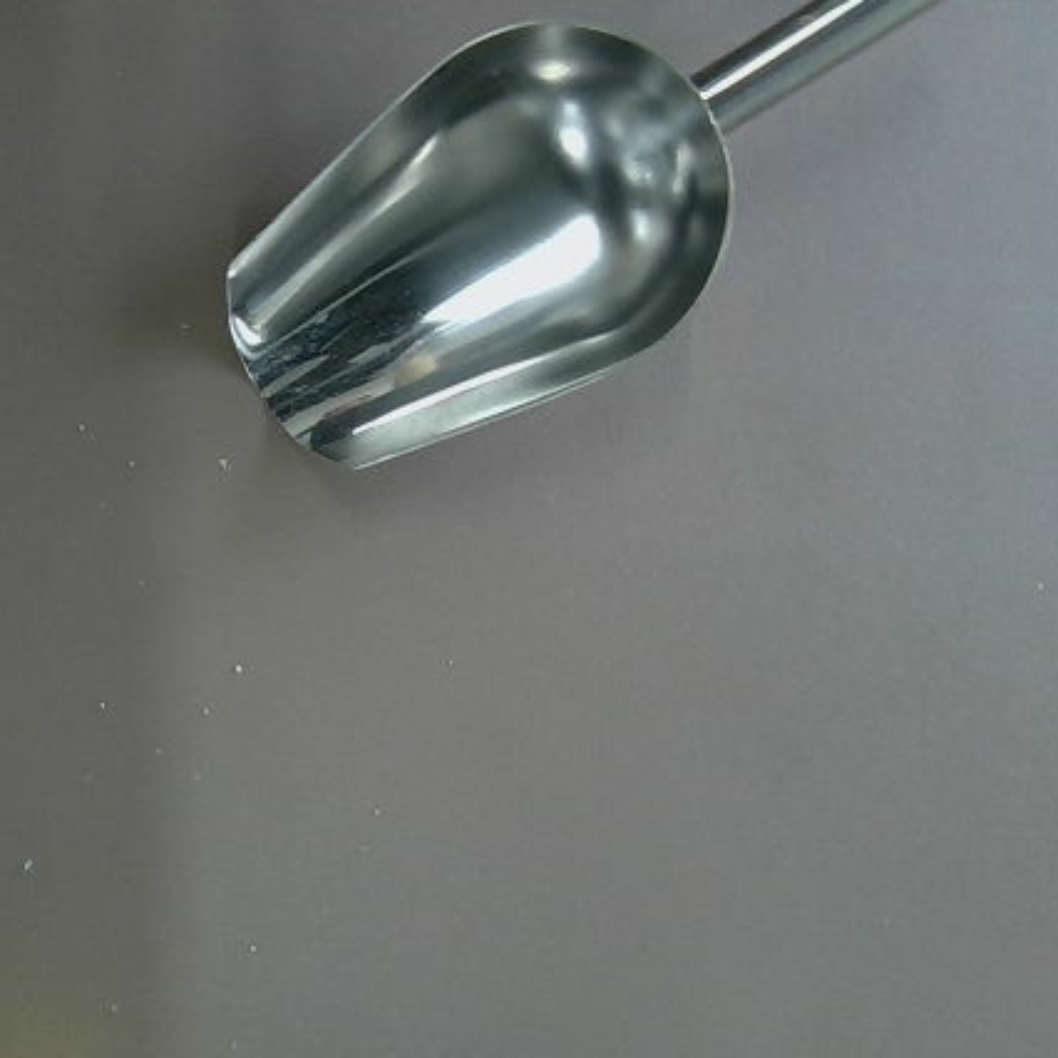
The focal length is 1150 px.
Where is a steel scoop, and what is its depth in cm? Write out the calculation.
Location: (470, 239)
Opposite edges: (535, 22), (719, 253)
Size in the image = sqrt((719 - 535)^2 + (253 - 22)^2) = 295 px
Actual size: about 8.1 cm
Distance from the camera = focal length * actual size / size in the image = 1150 * 8.1 / 295 = 31.6 cm
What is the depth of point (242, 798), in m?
0.352
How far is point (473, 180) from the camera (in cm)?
32.0
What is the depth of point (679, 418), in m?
0.354
